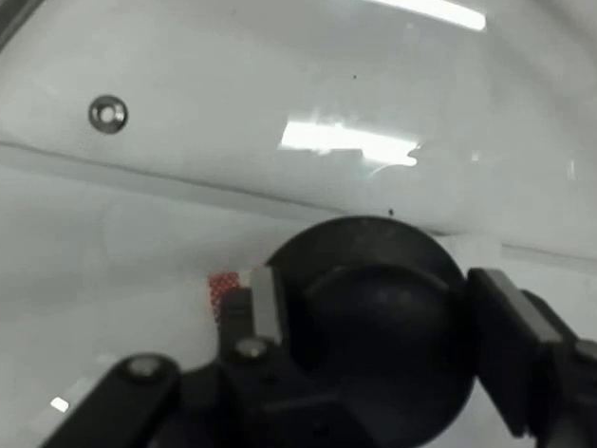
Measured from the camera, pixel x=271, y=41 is 23.4 centimeters away.
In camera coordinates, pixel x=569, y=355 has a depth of 13.1 centimeters.
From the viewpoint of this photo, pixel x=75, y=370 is 24.0 centimeters away.
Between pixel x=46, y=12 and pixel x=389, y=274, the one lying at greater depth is pixel x=46, y=12.
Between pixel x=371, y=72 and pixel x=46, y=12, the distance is 11.0 centimeters.
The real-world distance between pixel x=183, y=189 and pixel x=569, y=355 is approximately 14.3 centimeters.
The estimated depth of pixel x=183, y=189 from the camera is 23.8 centimeters.
